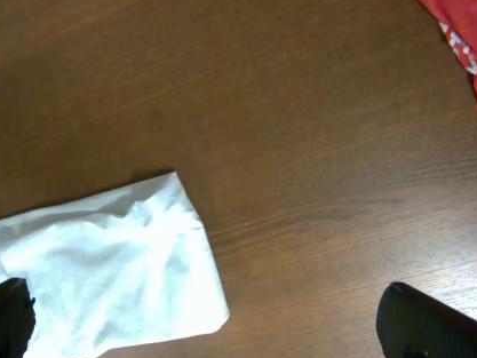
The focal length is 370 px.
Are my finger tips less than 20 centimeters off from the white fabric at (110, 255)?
no
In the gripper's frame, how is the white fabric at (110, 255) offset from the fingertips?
10.6 centimeters to the left, 19.2 centimeters down, 25.8 centimeters forward
